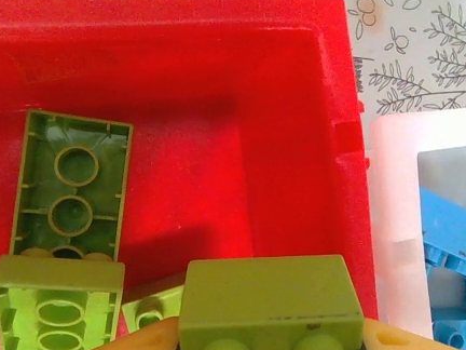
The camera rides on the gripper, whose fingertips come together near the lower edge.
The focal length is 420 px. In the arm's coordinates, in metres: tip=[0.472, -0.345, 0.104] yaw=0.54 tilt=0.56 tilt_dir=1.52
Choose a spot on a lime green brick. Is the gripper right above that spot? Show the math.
Lime green brick: at (270, 300)
Going straight down, the gripper lands at: (270, 340)
Gap right in the image ≈ -0.005 m
Gap up in the image ≈ 0.013 m
Image right, in the arm's axes = (cos(yaw), sin(yaw)) = (cos(0.54), sin(0.54)) = (0.858, 0.514)
Image up, in the arm's axes = (-sin(yaw), cos(yaw)) = (-0.514, 0.858)
Move = gap right × image right + gap up × image up = -0.005 × (0.858, 0.514) + 0.013 × (-0.514, 0.858) = (-0.011, 0.009) m
New position = tip + move = (0.472, -0.345) + (-0.011, 0.009) = (0.461, -0.336) m
Length of the move = √((-0.011)² + 0.009²) = 0.014 m
Lined up (within 0.02 m)? 0.014 < 0.02, so yes
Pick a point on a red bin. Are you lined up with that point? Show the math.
Red bin: at (129, 45)
Going straight down, the gripper lands at: (270, 340)
Gap right in the image ≈ -0.029 m
Gap up in the image ≈ 0.066 m
Image right, in the arm's axes = (cos(yaw), sin(yaw)) = (cos(0.54), sin(0.54)) = (0.858, 0.514)
Image up, in the arm's axes = (-sin(yaw), cos(yaw)) = (-0.514, 0.858)
Move = gap right × image right + gap up × image up = -0.029 × (0.858, 0.514) + 0.066 × (-0.514, 0.858) = (-0.059, 0.042) m
New position = tip + move = (0.472, -0.345) + (-0.059, 0.042) = (0.413, -0.303) m
Length of the move = √((-0.059)² + 0.042²) = 0.072 m
Lined up (within 0.02 m)? 0.072 ≥ 0.02, so no
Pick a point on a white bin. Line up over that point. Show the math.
White bin: at (432, 128)
Going straight down, the gripper lands at: (270, 340)
Gap right in the image ≈ 0.045 m
Gap up in the image ≈ 0.049 m
Image right, in the arm's axes = (cos(yaw), sin(yaw)) = (cos(0.54), sin(0.54)) = (0.858, 0.514)
Image up, in the arm's axes = (-sin(yaw), cos(yaw)) = (-0.514, 0.858)
Move = gap right × image right + gap up × image up = 0.045 × (0.858, 0.514) + 0.049 × (-0.514, 0.858) = (0.013, 0.065) m
New position = tip + move = (0.472, -0.345) + (0.013, 0.065) = (0.485, -0.280) m
Length of the move = √(0.013² + 0.065²) = 0.066 m
Lined up before the move (within 0.02 m)? 0.066 ≥ 0.02, so no
